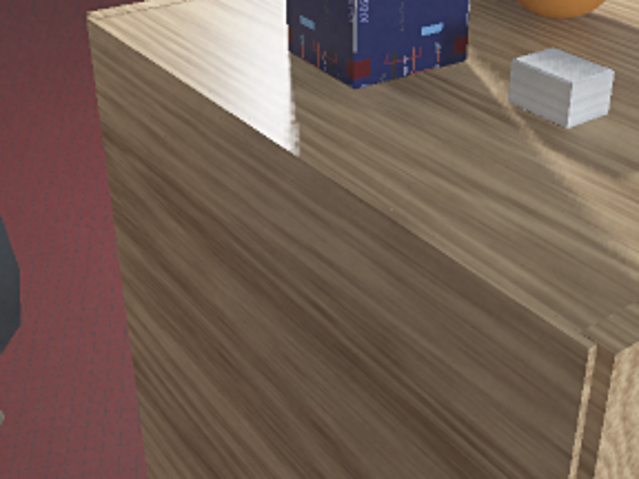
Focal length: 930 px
Question: Hey, which is nearer the camera, the surface at (x=12, y=174) or the block at (x=560, y=87)? Use a full sentence.
Answer: In the depth comparison of the surface at (x=12, y=174) and the block at (x=560, y=87), the closer one is the block at (x=560, y=87).

Question: What's nearer the camera in this picture, the surface at (x=522, y=267) or the surface at (x=245, y=87)? Use a full sentence.
Answer: Between the surface at (x=522, y=267) and the surface at (x=245, y=87), the lens is nearest to the surface at (x=522, y=267).

Question: From the camera, how far is the surface at (x=489, y=362) in inches? Use a full sentence.
Answer: Looking through the camera, the surface at (x=489, y=362) is about 12.5 inches away.

Question: Find the real distance, not the image one, between the surface at (x=245, y=473) and the block at (x=560, y=87). Answer in inches. Use a full sentence.
Answer: Going straight from the surface at (x=245, y=473) to the block at (x=560, y=87) covers 11.5 inches.

Question: depth check: the surface at (x=353, y=291) vs the surface at (x=151, y=249), which is farther
Use a full sentence.
Answer: Between the surface at (x=151, y=249) and the surface at (x=353, y=291), the one that lies farther from the camera is the surface at (x=151, y=249).

Question: What's the camera depth reading for the surface at (x=245, y=473) in inches? Use a full sentence.
Answer: By my estimate, the surface at (x=245, y=473) is 21.7 inches from the camera.

